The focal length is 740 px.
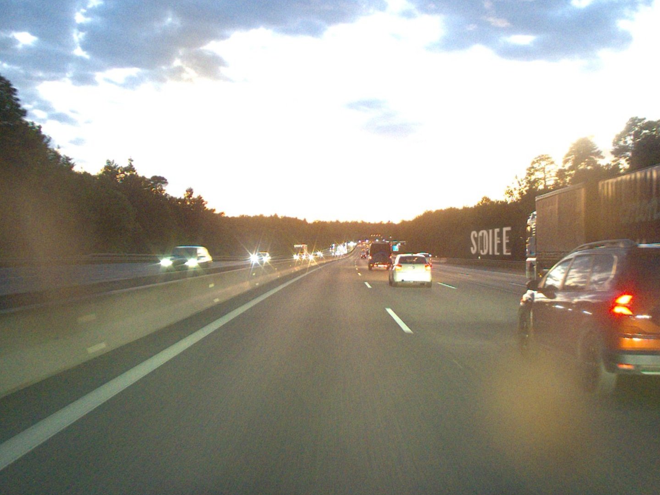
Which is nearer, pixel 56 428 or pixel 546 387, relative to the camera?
pixel 56 428

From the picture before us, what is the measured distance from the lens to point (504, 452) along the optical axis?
5.82m

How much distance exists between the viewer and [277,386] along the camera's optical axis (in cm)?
867

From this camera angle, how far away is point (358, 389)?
850 cm

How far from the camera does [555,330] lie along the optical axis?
372 inches

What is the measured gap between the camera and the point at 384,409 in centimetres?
740

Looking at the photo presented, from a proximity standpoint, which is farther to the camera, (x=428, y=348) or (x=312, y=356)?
(x=428, y=348)

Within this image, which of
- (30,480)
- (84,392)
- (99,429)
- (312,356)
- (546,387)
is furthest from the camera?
(312,356)

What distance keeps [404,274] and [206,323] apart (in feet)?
53.5

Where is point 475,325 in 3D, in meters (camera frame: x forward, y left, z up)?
(16.18, -3.18, -1.63)

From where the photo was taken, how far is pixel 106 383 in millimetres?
8748

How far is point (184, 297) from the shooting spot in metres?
17.2

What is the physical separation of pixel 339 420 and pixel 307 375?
259 centimetres

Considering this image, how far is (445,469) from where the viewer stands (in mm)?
5324

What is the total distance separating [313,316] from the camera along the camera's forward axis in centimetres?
1812

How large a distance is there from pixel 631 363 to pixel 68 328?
6963 millimetres

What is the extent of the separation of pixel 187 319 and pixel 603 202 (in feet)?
52.2

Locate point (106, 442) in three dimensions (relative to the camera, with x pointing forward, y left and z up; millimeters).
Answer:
(6126, 1824, -1523)

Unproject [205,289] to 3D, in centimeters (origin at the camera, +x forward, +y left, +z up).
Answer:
(2003, 334, -108)

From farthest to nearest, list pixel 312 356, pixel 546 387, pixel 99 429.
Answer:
pixel 312 356
pixel 546 387
pixel 99 429

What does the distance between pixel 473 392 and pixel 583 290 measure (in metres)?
1.90

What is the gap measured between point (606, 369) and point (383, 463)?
3.46 metres

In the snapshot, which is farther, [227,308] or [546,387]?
[227,308]
